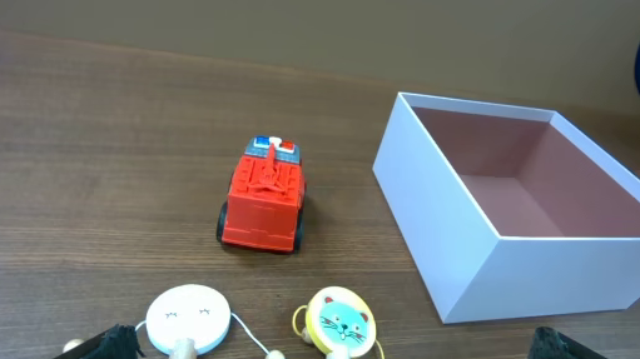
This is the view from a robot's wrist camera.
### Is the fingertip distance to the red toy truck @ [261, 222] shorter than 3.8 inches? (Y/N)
N

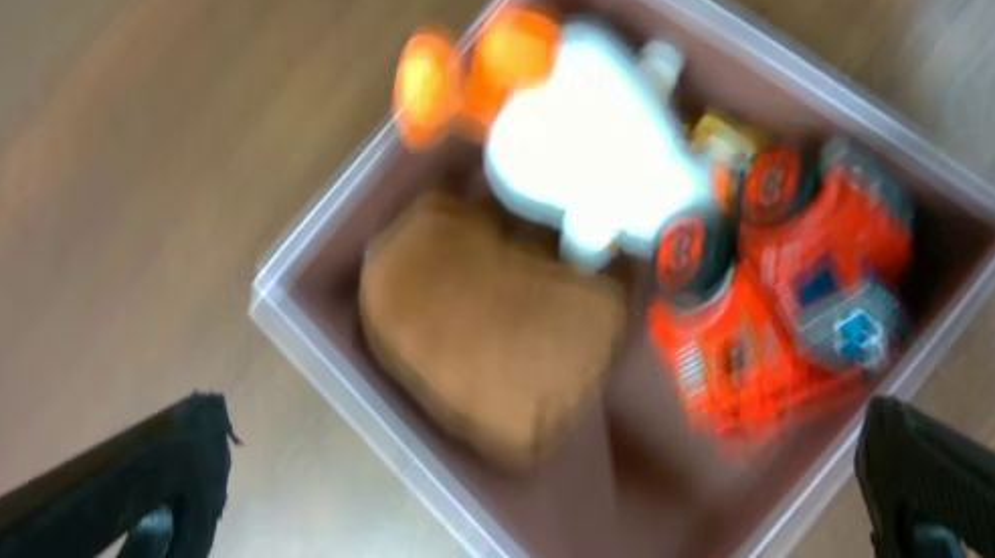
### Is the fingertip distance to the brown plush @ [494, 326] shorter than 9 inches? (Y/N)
Y

